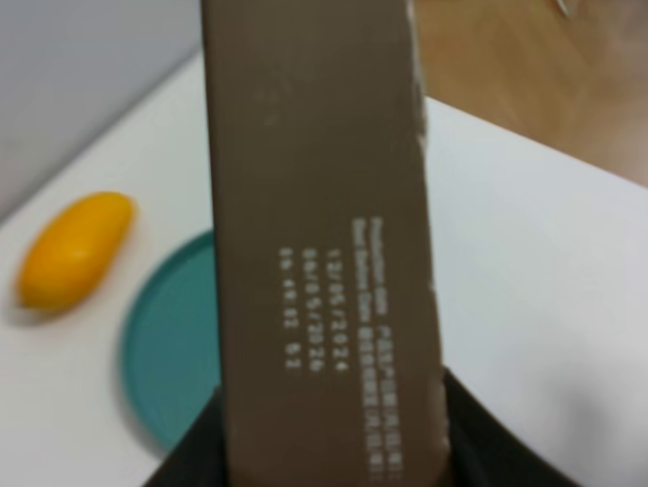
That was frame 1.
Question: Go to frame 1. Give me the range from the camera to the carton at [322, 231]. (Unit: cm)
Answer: Approx. 9.2 cm.

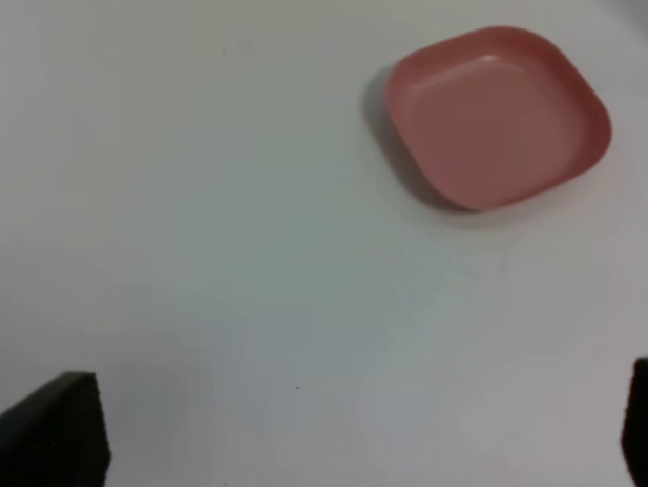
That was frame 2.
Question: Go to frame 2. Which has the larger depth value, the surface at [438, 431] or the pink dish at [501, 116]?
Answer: The pink dish at [501, 116].

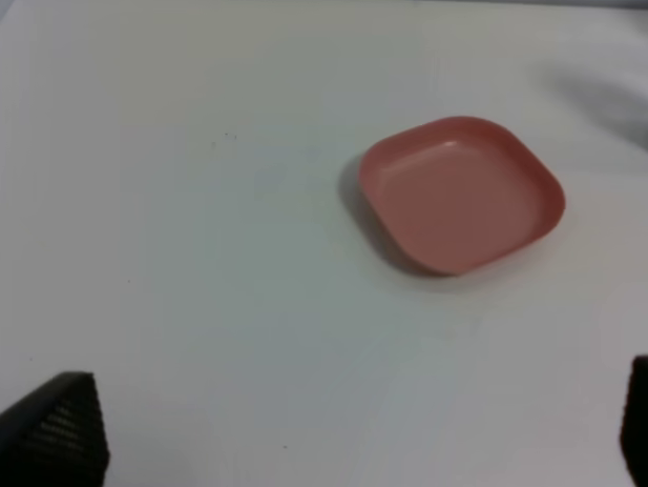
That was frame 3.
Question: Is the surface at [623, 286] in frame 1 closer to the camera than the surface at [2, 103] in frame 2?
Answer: No.

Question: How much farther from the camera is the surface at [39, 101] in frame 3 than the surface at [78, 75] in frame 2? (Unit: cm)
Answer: 9.5 cm.

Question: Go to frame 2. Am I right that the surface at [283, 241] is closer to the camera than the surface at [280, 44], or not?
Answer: Yes.

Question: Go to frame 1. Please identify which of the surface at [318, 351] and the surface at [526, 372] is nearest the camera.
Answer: The surface at [318, 351].

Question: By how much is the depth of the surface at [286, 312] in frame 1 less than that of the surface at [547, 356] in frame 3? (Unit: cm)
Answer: 30.5 cm.

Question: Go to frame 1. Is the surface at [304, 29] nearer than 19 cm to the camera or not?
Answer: Yes.

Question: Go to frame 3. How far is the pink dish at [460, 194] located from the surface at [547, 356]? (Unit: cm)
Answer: Approx. 14.0 cm.

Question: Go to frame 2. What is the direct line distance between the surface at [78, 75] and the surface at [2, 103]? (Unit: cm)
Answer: Approx. 5.3 cm.

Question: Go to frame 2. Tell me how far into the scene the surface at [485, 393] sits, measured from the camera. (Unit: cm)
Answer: Approx. 34.6 cm.

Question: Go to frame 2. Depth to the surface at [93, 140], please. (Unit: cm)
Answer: Approx. 42.4 cm.

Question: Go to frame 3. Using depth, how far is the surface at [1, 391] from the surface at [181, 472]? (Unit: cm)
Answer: Approx. 12.1 cm.

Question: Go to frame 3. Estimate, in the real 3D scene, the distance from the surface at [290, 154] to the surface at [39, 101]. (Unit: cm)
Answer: Approx. 22.5 cm.

